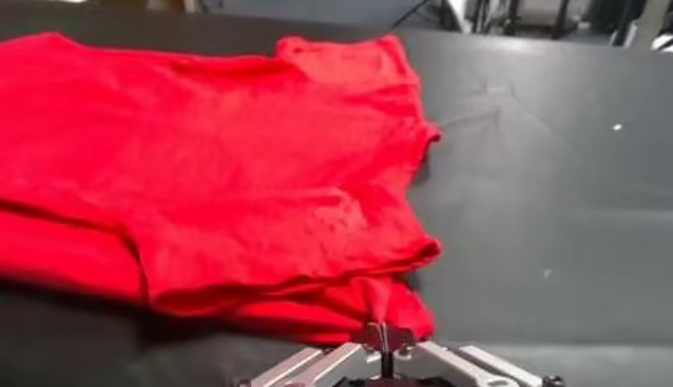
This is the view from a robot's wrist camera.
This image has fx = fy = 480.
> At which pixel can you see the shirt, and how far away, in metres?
184,165, 0.36 m
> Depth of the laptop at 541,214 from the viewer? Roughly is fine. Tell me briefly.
I can't find the laptop in this picture.
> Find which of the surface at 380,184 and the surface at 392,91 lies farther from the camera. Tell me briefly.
The surface at 392,91 is the farther one.
